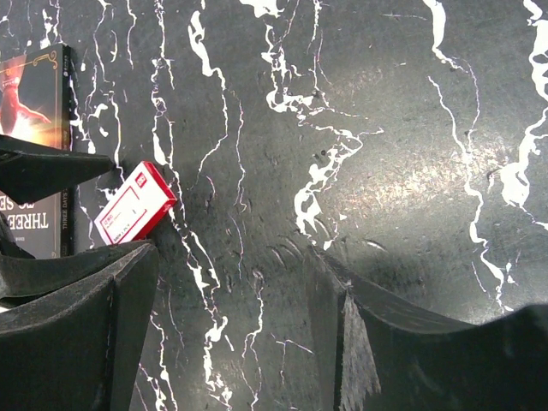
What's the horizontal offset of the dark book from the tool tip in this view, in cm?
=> Left by 21.9 cm
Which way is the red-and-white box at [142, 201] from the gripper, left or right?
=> Left
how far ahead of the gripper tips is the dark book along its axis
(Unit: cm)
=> 23.6 cm
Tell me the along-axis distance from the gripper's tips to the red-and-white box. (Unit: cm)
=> 9.9 cm
